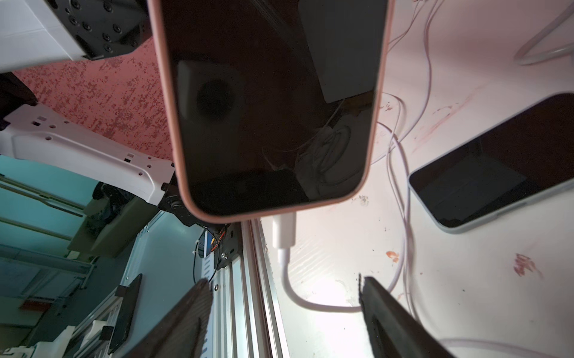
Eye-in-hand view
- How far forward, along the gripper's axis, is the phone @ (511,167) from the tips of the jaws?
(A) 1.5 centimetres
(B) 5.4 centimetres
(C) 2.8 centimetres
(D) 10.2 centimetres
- D
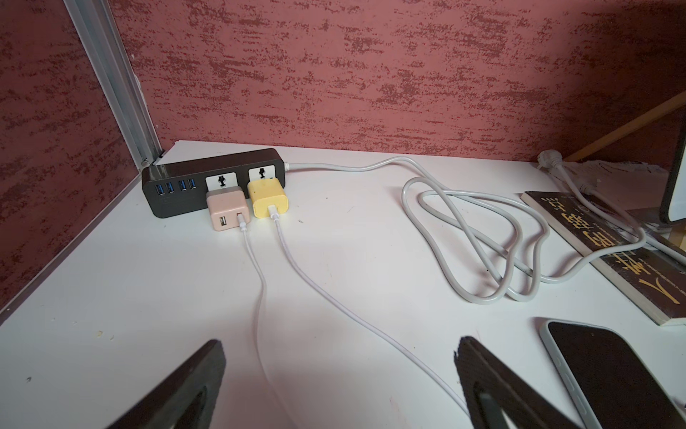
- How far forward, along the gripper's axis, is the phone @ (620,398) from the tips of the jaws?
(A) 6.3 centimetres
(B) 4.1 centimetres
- B
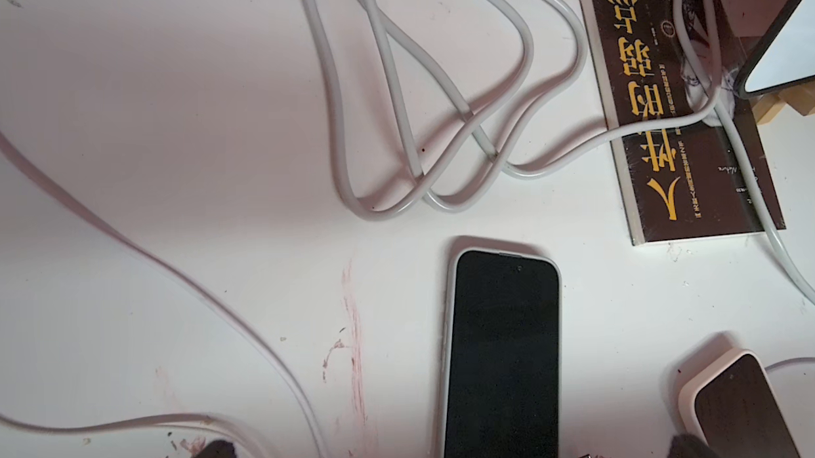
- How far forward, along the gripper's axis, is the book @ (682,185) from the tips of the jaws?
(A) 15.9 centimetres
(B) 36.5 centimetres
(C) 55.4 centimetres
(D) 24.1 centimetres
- D
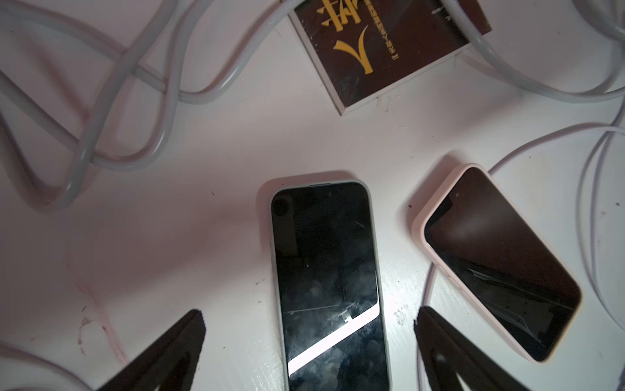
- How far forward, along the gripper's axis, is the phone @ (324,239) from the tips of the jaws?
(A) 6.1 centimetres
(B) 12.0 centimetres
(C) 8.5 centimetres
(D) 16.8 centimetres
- A
